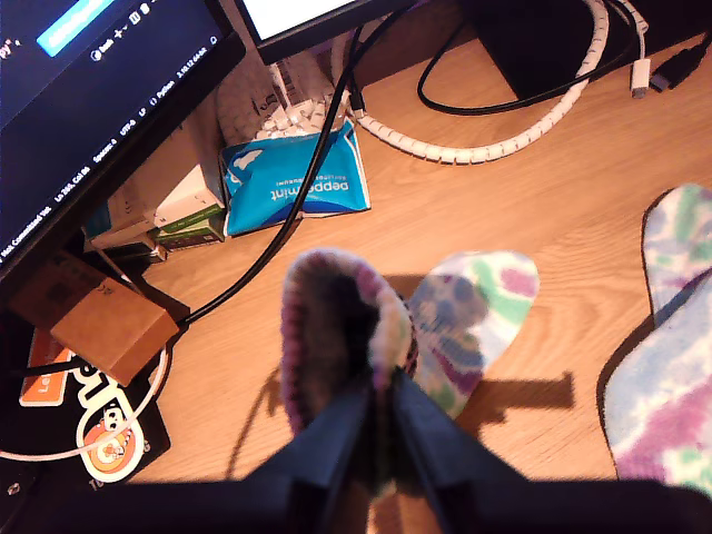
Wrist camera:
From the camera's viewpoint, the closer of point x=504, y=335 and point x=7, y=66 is point x=7, y=66.
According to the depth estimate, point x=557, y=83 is 15.8 inches from the camera.
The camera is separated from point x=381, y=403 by 4.3 inches.
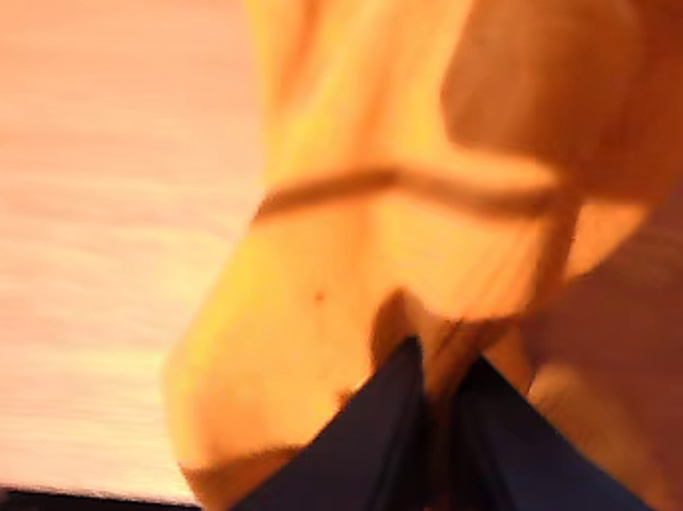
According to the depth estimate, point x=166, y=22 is 13.0 inches from the camera.
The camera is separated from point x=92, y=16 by 13.1 inches.
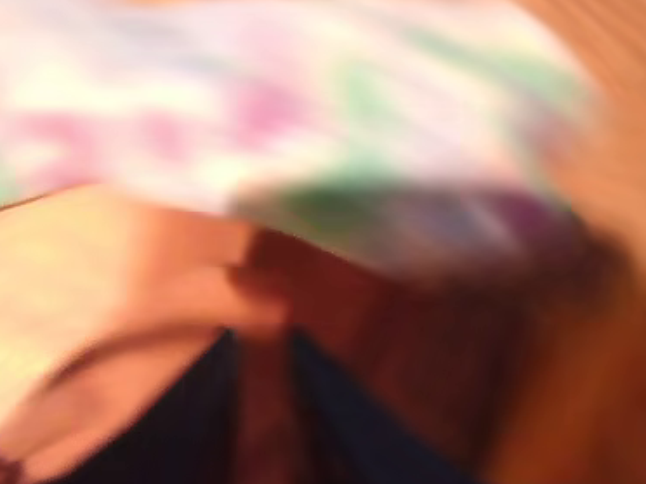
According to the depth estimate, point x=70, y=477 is 3.3 inches from the camera.
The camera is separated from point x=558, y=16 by 8.9 inches.
